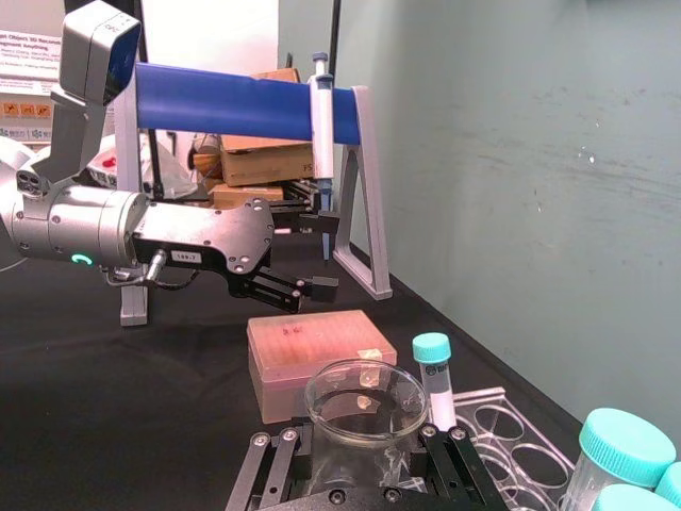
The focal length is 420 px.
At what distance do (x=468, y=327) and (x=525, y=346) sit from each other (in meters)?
0.179

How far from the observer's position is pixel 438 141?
44.01 inches

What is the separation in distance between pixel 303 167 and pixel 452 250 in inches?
40.03

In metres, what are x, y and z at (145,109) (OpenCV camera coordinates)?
(-0.203, -0.155, 0.436)

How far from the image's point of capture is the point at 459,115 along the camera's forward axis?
3.412ft

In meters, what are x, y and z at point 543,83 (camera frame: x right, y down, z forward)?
(0.398, -0.337, 0.808)

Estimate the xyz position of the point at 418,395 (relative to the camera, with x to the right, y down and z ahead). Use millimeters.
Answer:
(28, 48, 145)

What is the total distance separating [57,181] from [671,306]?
785mm

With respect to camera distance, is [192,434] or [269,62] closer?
[192,434]

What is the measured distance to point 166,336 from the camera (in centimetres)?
43.8

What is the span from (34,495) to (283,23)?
8.868ft

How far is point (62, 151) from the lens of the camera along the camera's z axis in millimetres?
252

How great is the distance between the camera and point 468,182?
3.357 ft

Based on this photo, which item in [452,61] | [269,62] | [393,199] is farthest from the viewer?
[269,62]

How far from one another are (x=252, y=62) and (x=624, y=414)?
2808 millimetres

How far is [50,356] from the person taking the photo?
390 millimetres

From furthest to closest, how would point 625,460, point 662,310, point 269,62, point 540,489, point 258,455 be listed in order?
point 269,62 → point 662,310 → point 540,489 → point 625,460 → point 258,455

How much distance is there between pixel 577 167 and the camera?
75.7 centimetres

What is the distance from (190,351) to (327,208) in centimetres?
21.7

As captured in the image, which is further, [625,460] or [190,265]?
[190,265]

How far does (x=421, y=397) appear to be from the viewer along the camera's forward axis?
144mm

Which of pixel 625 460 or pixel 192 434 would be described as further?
pixel 192 434

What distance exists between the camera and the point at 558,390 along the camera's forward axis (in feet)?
2.712
